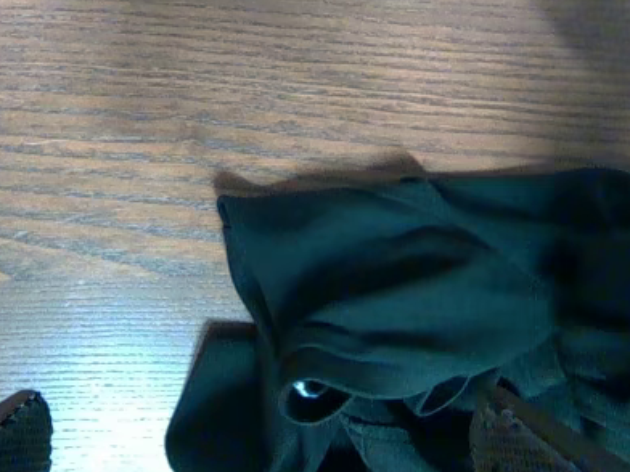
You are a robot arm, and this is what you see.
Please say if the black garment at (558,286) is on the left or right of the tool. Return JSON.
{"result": "right"}
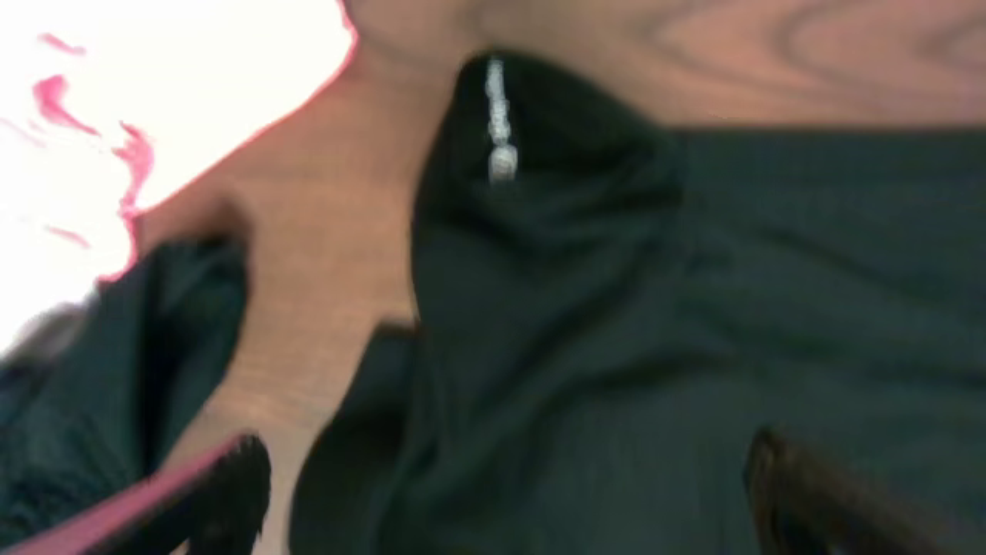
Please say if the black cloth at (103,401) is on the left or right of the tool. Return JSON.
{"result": "left"}
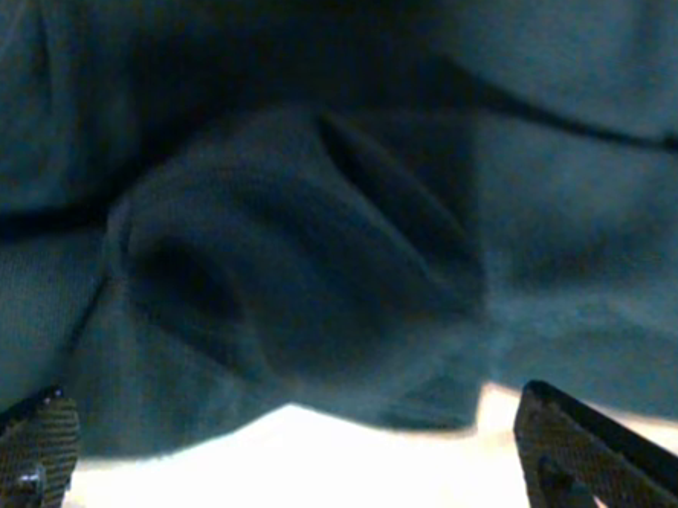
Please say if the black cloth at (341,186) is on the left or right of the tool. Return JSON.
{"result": "right"}
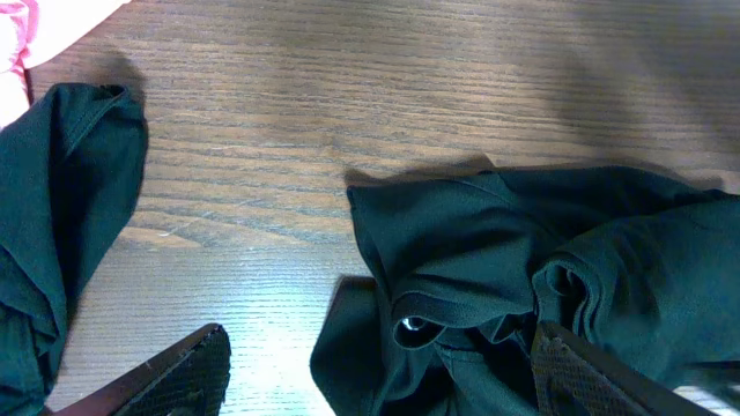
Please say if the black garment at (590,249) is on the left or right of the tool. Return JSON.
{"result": "right"}
